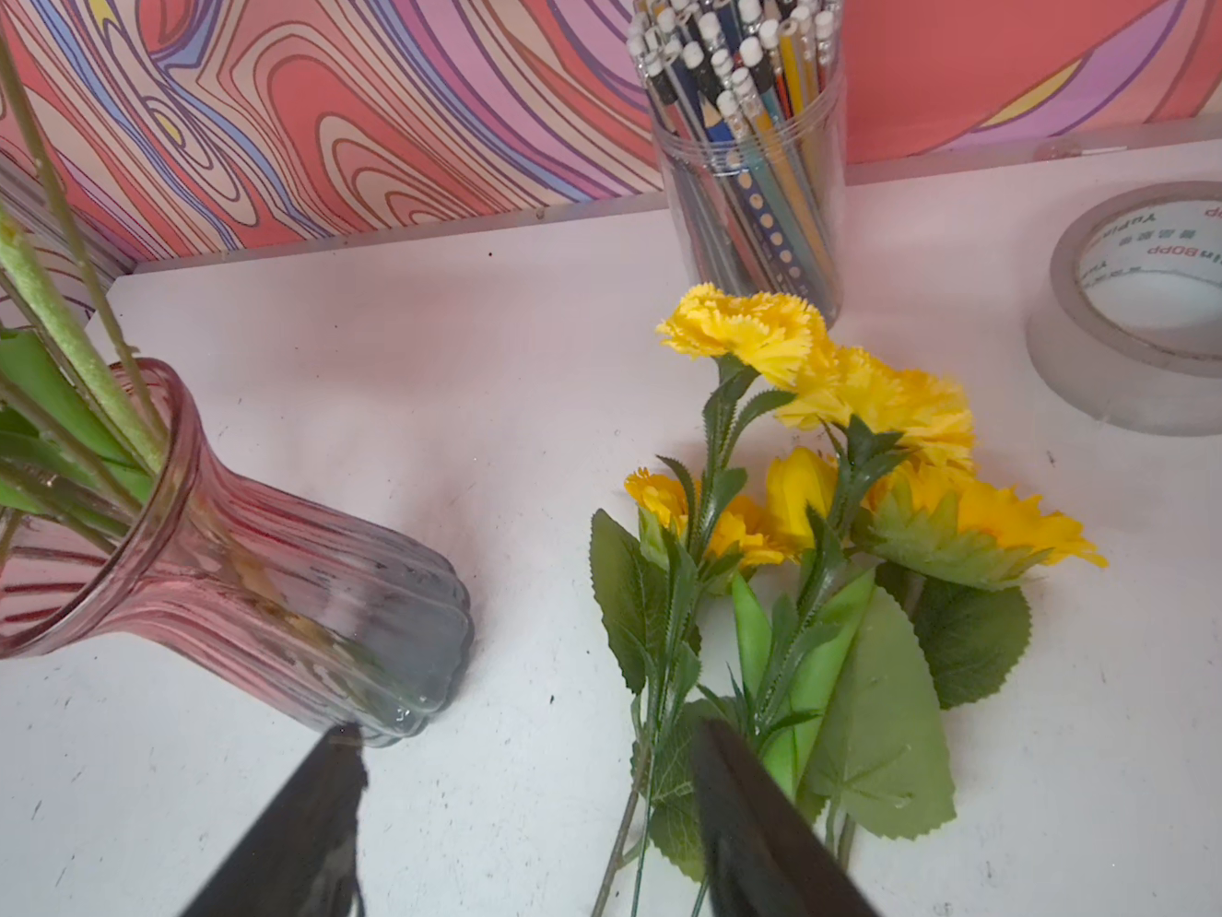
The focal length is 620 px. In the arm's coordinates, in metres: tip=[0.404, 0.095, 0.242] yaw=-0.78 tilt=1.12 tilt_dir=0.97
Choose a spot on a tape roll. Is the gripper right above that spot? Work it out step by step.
Tape roll: pixel (1209, 286)
Going straight down, the gripper lands at: (719, 837)
Gap right in the image ≈ 0.266 m
Gap up in the image ≈ 0.204 m
Image right, in the arm's axes = (cos(yaw), sin(yaw)) = (cos(-0.78), sin(-0.78)) = (0.711, -0.703)
Image up, in the arm's axes = (-sin(yaw), cos(yaw)) = (0.703, 0.711)
Move = gap right × image right + gap up × image up = 0.266 × (0.711, -0.703) + 0.204 × (0.703, 0.711) = (0.333, -0.042) m
Target = tip + move = (0.404, 0.095) + (0.333, -0.042) = (0.737, 0.053) m
Distance to move = √(0.333² + (-0.042)²) = 0.336 m
Lined up (within 0.02 m)? 0.336 ≥ 0.02, so no
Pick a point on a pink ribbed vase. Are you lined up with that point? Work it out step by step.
Pink ribbed vase: pixel (306, 601)
Going straight down, the gripper lands at: (719, 837)
Gap right in the image ≈ -0.147 m
Gap up in the image ≈ 0.075 m
Image right, in the arm's axes = (cos(yaw), sin(yaw)) = (cos(-0.78), sin(-0.78)) = (0.711, -0.703)
Image up, in the arm's axes = (-sin(yaw), cos(yaw)) = (0.703, 0.711)
Move = gap right × image right + gap up × image up = -0.147 × (0.711, -0.703) + 0.075 × (0.703, 0.711) = (-0.052, 0.157) m
Target = tip + move = (0.404, 0.095) + (-0.052, 0.157) = (0.352, 0.252) m
Distance to move = √((-0.052)² + 0.157²) = 0.165 m
Lined up (within 0.02 m)? 0.165 ≥ 0.02, so no
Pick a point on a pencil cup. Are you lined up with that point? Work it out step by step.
Pencil cup: pixel (755, 190)
Going straight down, the gripper lands at: (719, 837)
Gap right in the image ≈ 0.068 m
Gap up in the image ≈ 0.225 m
Image right, in the arm's axes = (cos(yaw), sin(yaw)) = (cos(-0.78), sin(-0.78)) = (0.711, -0.703)
Image up, in the arm's axes = (-sin(yaw), cos(yaw)) = (0.703, 0.711)
Move = gap right × image right + gap up × image up = 0.068 × (0.711, -0.703) + 0.225 × (0.703, 0.711) = (0.207, 0.112) m
Target = tip + move = (0.404, 0.095) + (0.207, 0.112) = (0.611, 0.207) m
Distance to move = √(0.207² + 0.112²) = 0.235 m
Lined up (within 0.02 m)? 0.235 ≥ 0.02, so no
